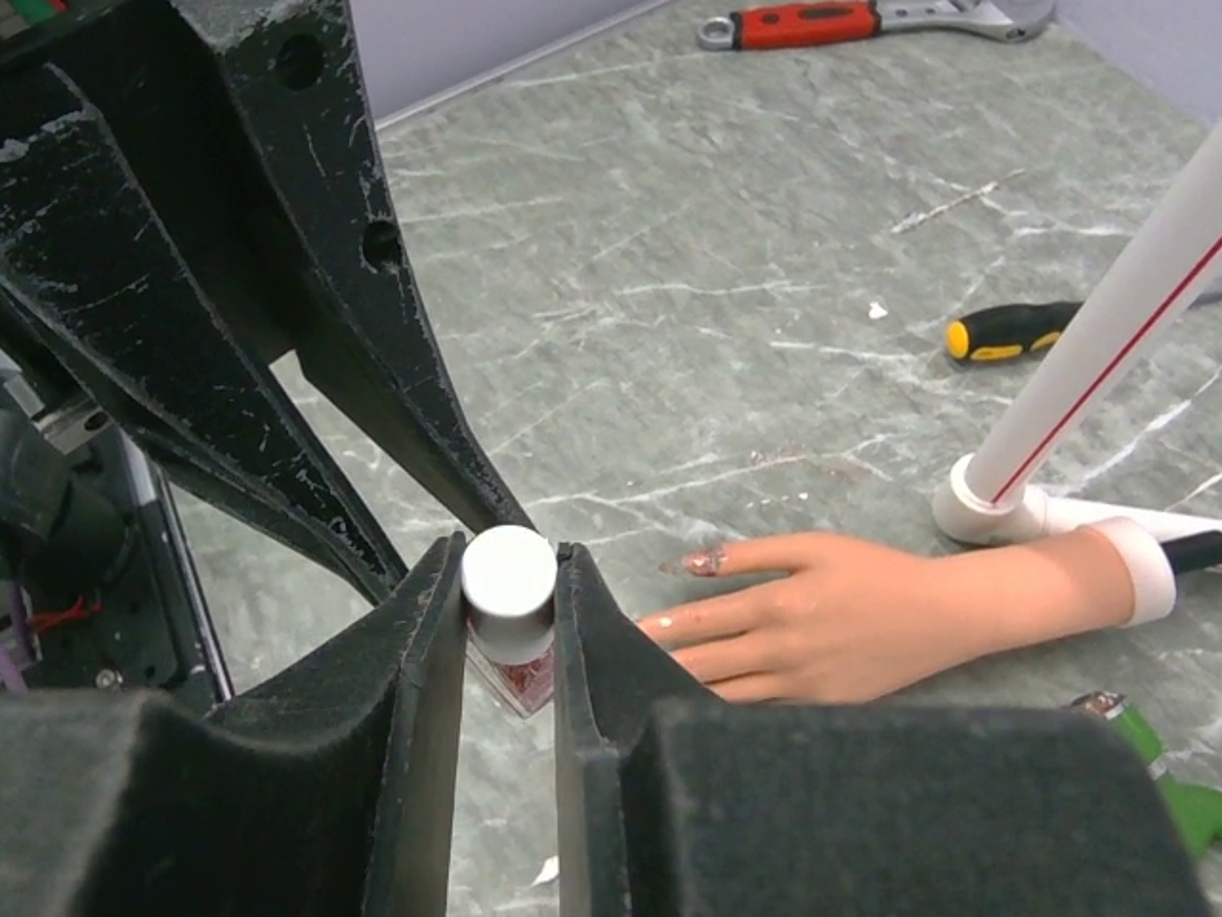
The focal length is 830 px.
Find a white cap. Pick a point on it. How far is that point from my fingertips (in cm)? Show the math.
Where the fingertips would meet: at (511, 559), depth ≈ 14.9 cm
White cap: at (508, 558), depth ≈ 13.4 cm
Ahead = object depth - fingertip depth = 13.4 - 14.9 = -1.5 cm
Right of the fingertips ≈ 0.0 cm
Down from the fingertips ≈ -0.2 cm
Straight-line distance = √(ahead² + right² + down²) = √((-1.5)² + 0.0² + (-0.2)²) = 1.5 cm
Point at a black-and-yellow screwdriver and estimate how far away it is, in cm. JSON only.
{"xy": [1003, 333], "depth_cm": 46.1}
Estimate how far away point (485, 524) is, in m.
0.168
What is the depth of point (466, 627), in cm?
13.9
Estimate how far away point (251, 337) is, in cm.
15.9
